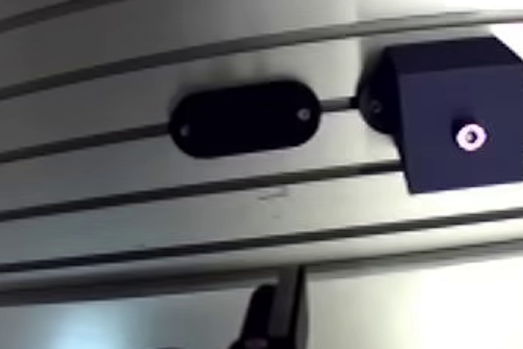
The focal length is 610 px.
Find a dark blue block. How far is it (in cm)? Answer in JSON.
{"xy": [456, 112], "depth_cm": 33.4}
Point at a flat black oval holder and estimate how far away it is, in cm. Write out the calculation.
Position in the image: (247, 121)
Opposite edges: (167, 128), (323, 108)
Apparent size = sqrt((323 - 167)**2 + (128 - 108)**2) = 157 px
Real size ~ 10.7 cm
Depth = focal length * real size / apparent size = 610 * 10.7 / 157 = 41.6 cm
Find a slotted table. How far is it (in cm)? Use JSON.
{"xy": [80, 49], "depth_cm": 37.9}
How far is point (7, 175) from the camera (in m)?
0.42
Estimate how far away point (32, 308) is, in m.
0.47
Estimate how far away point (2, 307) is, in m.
0.47
